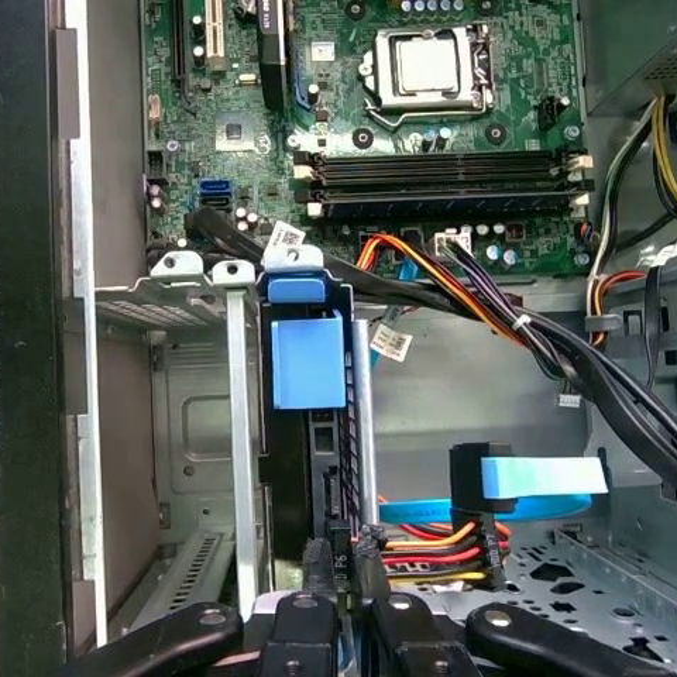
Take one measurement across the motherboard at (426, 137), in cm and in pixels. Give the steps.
Physical span ≈ 24.3 cm
Edge pixels: (145, 137), (583, 137)
Span in pixels = 583 - 145 = 438 px
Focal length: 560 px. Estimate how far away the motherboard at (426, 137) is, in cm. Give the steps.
Distance = focal length * physical span / span in pixels = 560 * 24.3 / 438 = 31.1 cm
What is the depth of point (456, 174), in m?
0.303
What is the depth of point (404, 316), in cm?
32.2
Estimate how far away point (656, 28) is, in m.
0.261
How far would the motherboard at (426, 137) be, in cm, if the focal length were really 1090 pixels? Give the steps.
Distance = focal length * physical span / span in pixels = 1090 * 24.3 / 438 = 60.5 cm
